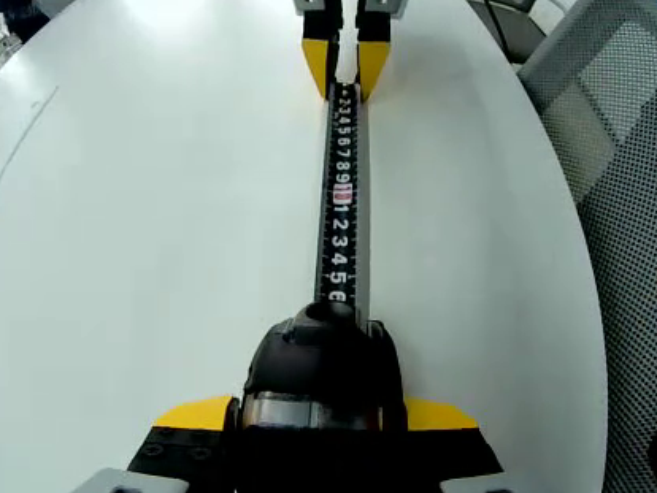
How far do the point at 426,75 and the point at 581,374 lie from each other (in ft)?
0.868

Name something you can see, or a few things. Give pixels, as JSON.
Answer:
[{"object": "black tape measure case", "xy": [322, 408]}]

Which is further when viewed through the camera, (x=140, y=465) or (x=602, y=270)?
(x=602, y=270)

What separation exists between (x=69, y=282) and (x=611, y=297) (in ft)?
1.283

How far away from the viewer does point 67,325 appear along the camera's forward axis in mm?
174

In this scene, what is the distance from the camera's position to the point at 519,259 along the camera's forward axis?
0.182 m

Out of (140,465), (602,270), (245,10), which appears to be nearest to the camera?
(140,465)

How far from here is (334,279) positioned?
0.580 ft

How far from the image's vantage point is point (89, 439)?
140 millimetres

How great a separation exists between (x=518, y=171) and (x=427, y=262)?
0.348 feet

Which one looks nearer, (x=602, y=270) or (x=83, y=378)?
(x=83, y=378)

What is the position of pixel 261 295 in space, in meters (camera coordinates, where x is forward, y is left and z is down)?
(0.180, 0.037, 0.027)

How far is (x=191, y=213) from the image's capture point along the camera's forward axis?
0.679 feet

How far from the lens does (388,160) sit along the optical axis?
0.219 m

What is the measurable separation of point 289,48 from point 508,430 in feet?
1.176

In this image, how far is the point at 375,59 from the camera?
8.21 inches

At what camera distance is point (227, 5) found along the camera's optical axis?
37.2cm

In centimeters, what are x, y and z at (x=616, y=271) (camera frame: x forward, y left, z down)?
(17.5, -20.7, 1.8)
